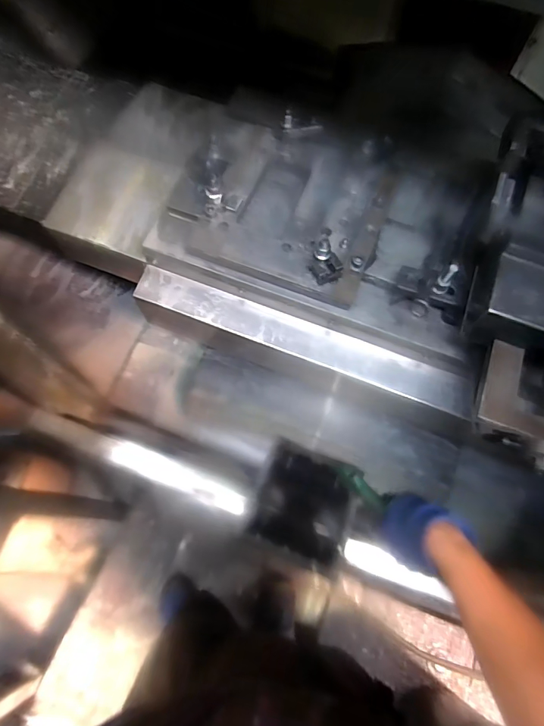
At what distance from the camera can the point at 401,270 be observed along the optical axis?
0.803m

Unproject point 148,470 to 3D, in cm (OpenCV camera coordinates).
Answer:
(-37.1, 32.6, 130.2)

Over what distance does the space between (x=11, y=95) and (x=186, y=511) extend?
1175 millimetres

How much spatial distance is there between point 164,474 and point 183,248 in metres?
0.763

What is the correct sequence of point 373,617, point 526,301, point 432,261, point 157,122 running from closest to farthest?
point 526,301, point 432,261, point 157,122, point 373,617

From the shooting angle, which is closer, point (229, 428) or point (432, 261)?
point (432, 261)

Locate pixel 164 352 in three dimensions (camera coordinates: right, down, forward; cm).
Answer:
(-29.2, -3.0, 117.6)

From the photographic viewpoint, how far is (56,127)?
3.326 ft

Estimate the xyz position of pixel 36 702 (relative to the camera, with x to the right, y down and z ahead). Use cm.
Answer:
(-60.8, 87.6, 111.5)

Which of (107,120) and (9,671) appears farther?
(9,671)

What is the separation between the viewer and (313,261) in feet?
2.518

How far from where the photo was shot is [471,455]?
1.055 meters

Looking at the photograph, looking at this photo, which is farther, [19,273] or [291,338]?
[19,273]

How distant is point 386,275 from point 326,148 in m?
0.312

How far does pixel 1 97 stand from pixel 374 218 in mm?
938

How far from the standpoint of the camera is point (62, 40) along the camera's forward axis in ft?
4.630

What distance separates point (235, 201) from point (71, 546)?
1.152 m

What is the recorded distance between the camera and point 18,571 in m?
1.274

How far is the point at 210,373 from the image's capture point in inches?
41.81

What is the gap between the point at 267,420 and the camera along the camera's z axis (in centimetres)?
102.0

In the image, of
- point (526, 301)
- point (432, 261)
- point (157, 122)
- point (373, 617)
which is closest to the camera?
point (526, 301)

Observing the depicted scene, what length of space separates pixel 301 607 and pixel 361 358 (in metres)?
0.811

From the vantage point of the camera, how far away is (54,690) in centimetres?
114.9
